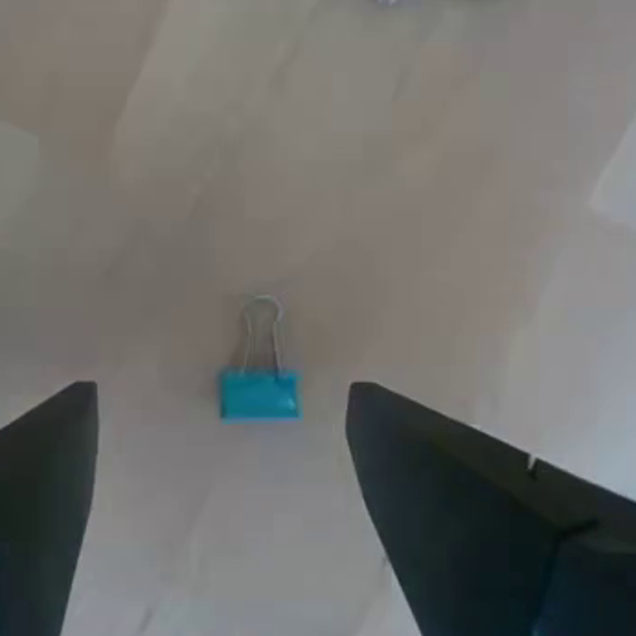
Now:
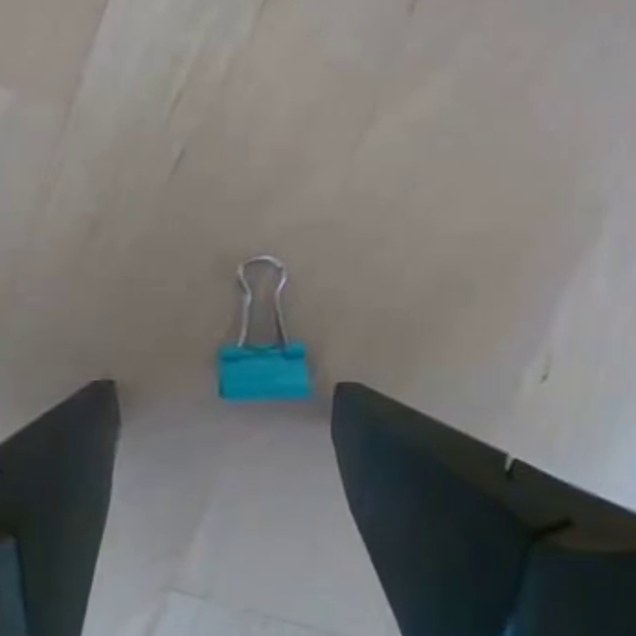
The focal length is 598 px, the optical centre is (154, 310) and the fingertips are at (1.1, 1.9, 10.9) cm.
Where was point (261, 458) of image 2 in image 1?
[253, 471]
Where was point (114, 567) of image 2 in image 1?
[106, 568]
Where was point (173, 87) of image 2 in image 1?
[195, 144]
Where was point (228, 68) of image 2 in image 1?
[245, 132]
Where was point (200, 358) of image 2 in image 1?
[203, 382]
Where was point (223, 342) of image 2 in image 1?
[225, 369]
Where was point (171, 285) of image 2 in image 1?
[182, 319]
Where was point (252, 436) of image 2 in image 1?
[246, 451]
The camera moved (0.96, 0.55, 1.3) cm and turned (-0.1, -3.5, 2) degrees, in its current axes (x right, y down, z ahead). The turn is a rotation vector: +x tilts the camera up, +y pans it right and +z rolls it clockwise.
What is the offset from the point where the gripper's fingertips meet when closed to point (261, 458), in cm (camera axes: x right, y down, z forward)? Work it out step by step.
Same point in image 1: (253, 471)
Lens distortion: small
With the camera's turn undone = (253, 471) rotated by (0.1, 3.5, -2) degrees = (297, 468)
Shift in x = 297 − 261 = 36 px
Pixels from centre = 297 − 154 = 143 px
Depth = (focal length × move right − pixels from centre × move ahead) / shift = (598 × 0.96 − 143 × 1.3) / 36 = (574.08 − 185.9) / 36 = 388.18 / 36 = 10.8 cm
Right of the camera = (x − centre x) × depth / focal length = (261 − 154) × 10.8 / 598 = 1.9 cm
Down from the camera = (y − centre y) × depth / focal length = (458 − 310) × 10.8 / 598 = 2.7 cm
From the fingertips = (right, down, depth) − fingertips = (1.9, 2.7, 10.8) − (1.1, 1.9, 10.9) = (0.8, 0.8, -0.1) cm
Would closing now pinch that exact spot? yes
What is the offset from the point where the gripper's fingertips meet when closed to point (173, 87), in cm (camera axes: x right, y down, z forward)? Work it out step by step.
Same point in image 1: (195, 144)
Lens distortion: small
With the camera's turn undone = (195, 144) rotated by (0.1, 3.5, -2) degrees = (226, 140)
Shift in x = 226 − 173 = 53 px
Pixels from centre = 226 − 154 = 72 px
Depth = (focal length × move right − pixels from centre × move ahead) / shift = (598 × 0.96 − 72 × 1.3) / 53 = (574.08 − 93.6) / 53 = 480.48 / 53 = 9.1 cm
Right of the camera = (x − centre x) × depth / focal length = (173 − 154) × 9.1 / 598 = 0.3 cm
Down from the camera = (y − centre y) × depth / focal length = (87 − 310) × 9.1 / 598 = -3.4 cm
From the fingertips = (right, down, depth) − fingertips = (0.3, -3.4, 9.1) − (1.1, 1.9, 10.9) = (-0.8, -5.3, -1.8) cm
Would closing now pinch that exact spot? no
